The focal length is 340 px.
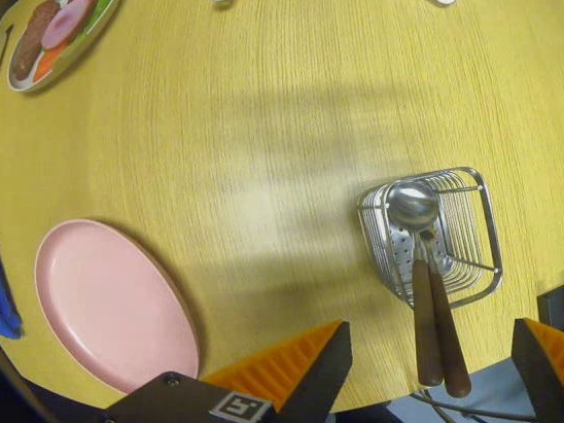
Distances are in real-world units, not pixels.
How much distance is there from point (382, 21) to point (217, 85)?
19.6 centimetres

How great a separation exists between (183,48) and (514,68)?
1.286 ft

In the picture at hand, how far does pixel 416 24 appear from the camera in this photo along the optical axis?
0.310 meters

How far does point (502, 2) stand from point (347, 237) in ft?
1.366

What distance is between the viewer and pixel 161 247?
0.315 meters

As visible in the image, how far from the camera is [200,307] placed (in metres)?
0.311

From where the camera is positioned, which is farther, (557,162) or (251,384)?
(557,162)

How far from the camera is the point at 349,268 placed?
1.003 feet

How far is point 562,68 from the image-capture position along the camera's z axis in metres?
0.298

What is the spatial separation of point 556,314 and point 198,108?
1.573 feet

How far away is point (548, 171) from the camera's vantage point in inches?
11.80

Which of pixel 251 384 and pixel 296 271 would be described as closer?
pixel 251 384

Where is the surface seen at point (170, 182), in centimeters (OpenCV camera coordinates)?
(-11.2, -2.9, 31.6)

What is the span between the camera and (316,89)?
312mm

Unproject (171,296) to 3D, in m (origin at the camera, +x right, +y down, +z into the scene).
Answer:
(-0.108, 0.084, 0.288)

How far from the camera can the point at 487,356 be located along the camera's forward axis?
303 millimetres

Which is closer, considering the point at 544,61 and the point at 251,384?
the point at 251,384

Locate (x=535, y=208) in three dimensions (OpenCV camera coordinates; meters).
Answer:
(0.281, -0.002, 0.300)

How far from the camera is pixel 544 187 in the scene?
0.300 meters

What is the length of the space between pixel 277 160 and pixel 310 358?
22.5cm

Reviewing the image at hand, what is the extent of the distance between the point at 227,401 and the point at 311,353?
0.049 meters
